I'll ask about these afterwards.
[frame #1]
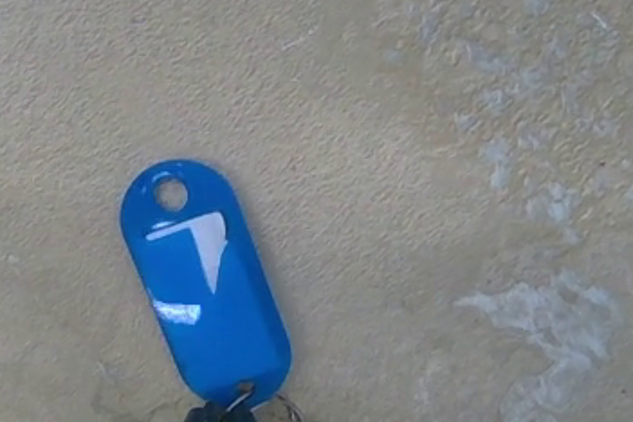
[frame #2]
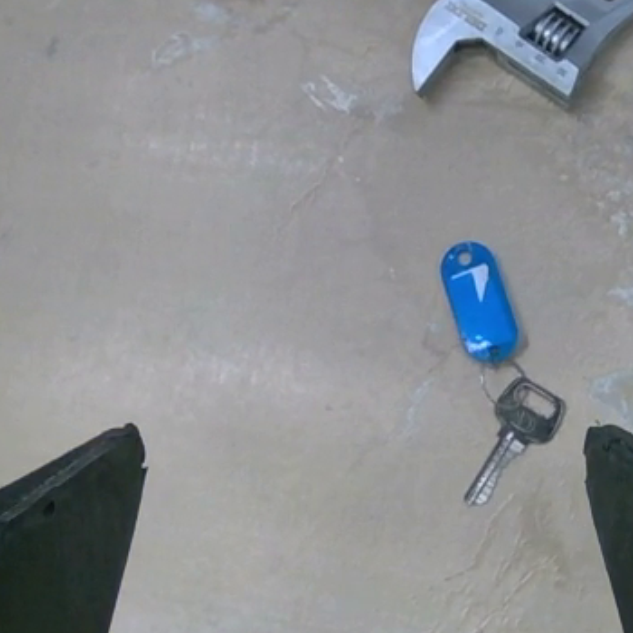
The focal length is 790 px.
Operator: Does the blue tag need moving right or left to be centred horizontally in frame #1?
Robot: Right
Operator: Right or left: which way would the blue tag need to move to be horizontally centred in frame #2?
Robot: Left
